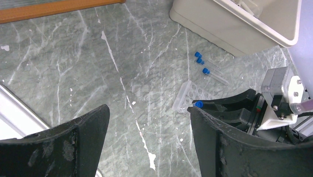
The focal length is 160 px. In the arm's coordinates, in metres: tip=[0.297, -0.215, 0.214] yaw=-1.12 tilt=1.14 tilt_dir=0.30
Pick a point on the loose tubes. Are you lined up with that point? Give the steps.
Loose tubes: pixel (206, 71)
Going straight down, the gripper lands at: (121, 118)
Offset right in the image ~ 0.211 m
Offset up in the image ~ 0.129 m
Image right, in the arm's axes = (cos(yaw), sin(yaw)) = (cos(-1.12), sin(-1.12)) = (0.436, -0.900)
Image up, in the arm's axes = (-sin(yaw), cos(yaw)) = (0.900, 0.436)
Move = offset right * image right + offset up * image up = 0.211 * (0.436, -0.900) + 0.129 * (0.900, 0.436) = (0.208, -0.134) m
New position = tip + move = (0.297, -0.215) + (0.208, -0.134) = (0.505, -0.349) m
Length of the move = sqrt(0.208**2 + (-0.134)**2) = 0.247 m
Lined up (within 0.02 m)? 0.247 >= 0.02, so no
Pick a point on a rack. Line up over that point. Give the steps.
Rack: pixel (183, 96)
Going straight down, the gripper lands at: (121, 118)
Offset right in the image ~ 0.146 m
Offset up in the image ~ 0.056 m
Image right, in the arm's axes = (cos(yaw), sin(yaw)) = (cos(-1.12), sin(-1.12)) = (0.436, -0.900)
Image up, in the arm's axes = (-sin(yaw), cos(yaw)) = (0.900, 0.436)
Move = offset right * image right + offset up * image up = 0.146 * (0.436, -0.900) + 0.056 * (0.900, 0.436) = (0.114, -0.107) m
New position = tip + move = (0.297, -0.215) + (0.114, -0.107) = (0.411, -0.322) m
Length of the move = sqrt(0.114**2 + (-0.107)**2) = 0.156 m
Lined up before moving (within 0.02 m)? 0.156 >= 0.02, so no
